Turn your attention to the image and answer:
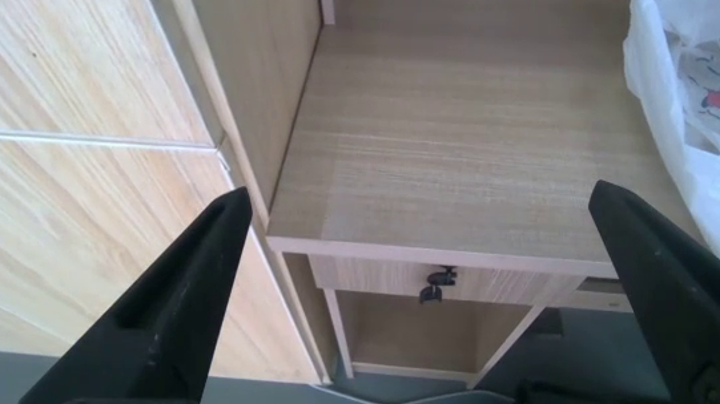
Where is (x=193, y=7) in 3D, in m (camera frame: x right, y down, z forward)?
(-0.090, -0.105, 0.242)

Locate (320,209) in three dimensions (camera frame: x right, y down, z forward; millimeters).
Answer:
(-37, 7, 412)

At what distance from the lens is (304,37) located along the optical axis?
1.639ft

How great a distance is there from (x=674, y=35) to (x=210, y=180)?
560 millimetres

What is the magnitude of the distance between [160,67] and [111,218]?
0.21 metres

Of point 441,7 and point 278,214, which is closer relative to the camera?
point 278,214

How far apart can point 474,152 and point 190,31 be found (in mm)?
294

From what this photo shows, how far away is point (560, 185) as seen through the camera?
16.68 inches

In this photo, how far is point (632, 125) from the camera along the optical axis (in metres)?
0.47

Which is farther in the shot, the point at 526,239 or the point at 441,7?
the point at 441,7

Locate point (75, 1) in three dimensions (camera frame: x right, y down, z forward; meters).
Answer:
(-0.143, -0.100, 0.227)

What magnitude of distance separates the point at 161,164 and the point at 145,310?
0.27m

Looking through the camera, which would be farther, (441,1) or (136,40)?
(441,1)

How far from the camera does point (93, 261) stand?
19.31 inches

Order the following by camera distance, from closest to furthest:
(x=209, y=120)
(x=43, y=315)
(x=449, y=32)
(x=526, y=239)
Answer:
(x=209, y=120), (x=526, y=239), (x=449, y=32), (x=43, y=315)

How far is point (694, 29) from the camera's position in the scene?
1.676ft

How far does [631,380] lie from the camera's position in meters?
0.96

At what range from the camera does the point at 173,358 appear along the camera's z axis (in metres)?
0.08

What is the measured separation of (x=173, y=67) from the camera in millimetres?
253

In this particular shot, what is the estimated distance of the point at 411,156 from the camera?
17.57 inches

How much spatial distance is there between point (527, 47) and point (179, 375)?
0.58 m

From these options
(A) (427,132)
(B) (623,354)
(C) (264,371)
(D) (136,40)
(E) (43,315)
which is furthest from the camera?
(B) (623,354)

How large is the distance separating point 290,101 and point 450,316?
0.65 m
